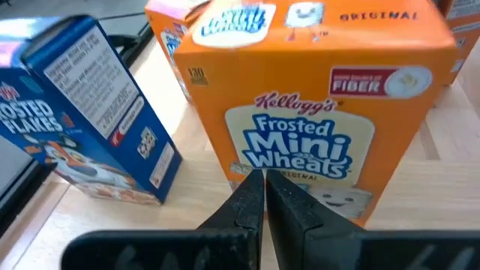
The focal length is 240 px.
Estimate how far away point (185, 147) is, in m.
0.268
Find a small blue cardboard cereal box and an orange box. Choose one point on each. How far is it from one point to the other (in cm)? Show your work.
Small blue cardboard cereal box: at (79, 118), depth ≈ 10.9 cm
Orange box: at (313, 75), depth ≈ 6.4 cm
Difference in the image plane ≈ 9.3 cm
Depth difference = 10.9 - 6.4 = 4.5 cm
Total distance = √(difference in the image plane² + depth difference²) = √(9.3² + 4.5²) = 10.3 cm
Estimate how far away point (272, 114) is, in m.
0.080
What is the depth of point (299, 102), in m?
0.072
